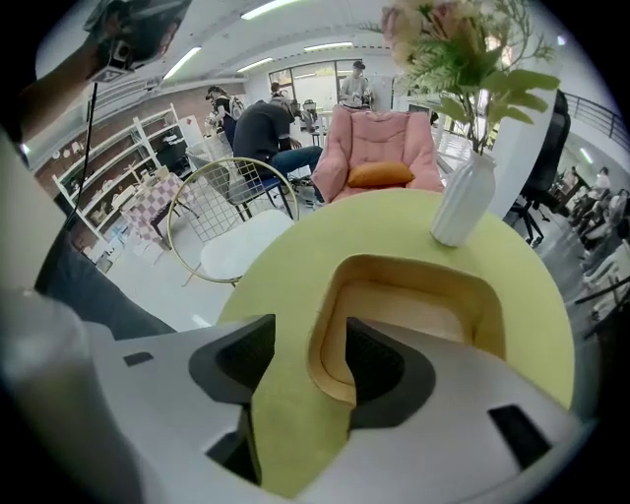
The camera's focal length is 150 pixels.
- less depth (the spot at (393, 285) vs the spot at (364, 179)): the spot at (393, 285)
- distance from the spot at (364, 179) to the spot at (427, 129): 54 centimetres
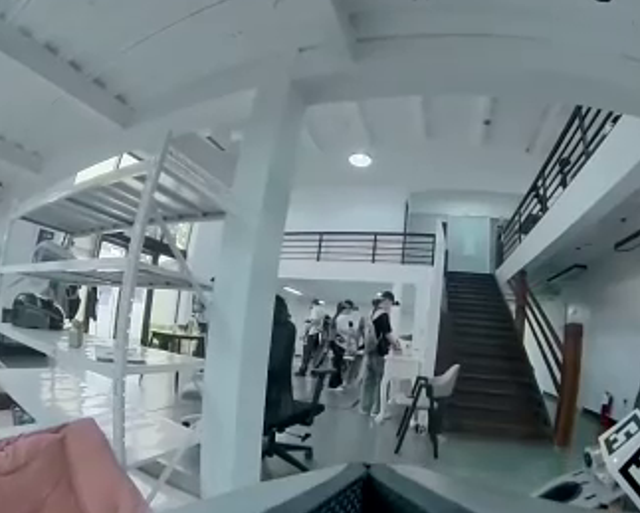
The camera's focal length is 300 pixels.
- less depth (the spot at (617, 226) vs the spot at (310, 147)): the spot at (617, 226)
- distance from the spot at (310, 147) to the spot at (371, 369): 600 centimetres
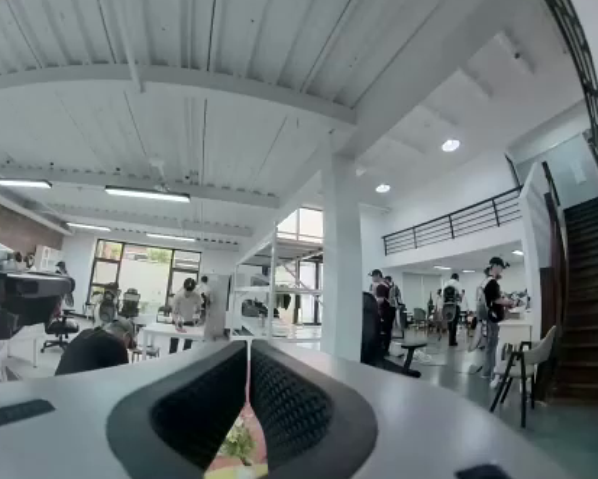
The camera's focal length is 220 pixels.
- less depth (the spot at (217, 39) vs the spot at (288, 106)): the spot at (217, 39)
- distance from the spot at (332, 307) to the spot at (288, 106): 156 centimetres
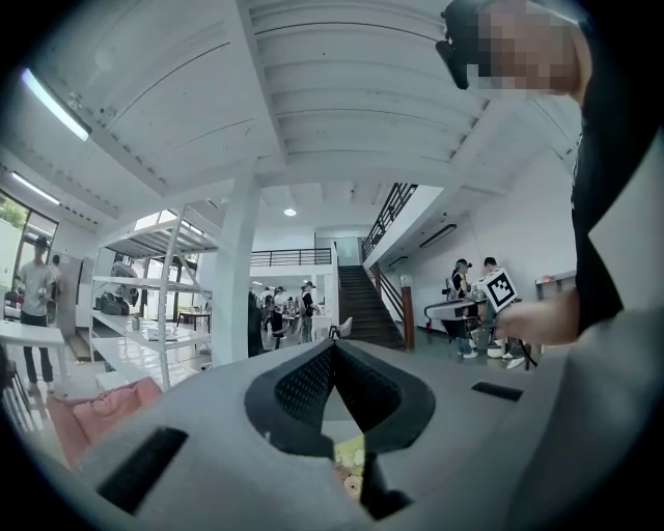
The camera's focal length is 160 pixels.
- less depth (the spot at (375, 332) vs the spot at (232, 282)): the spot at (232, 282)
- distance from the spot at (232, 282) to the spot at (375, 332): 318 centimetres
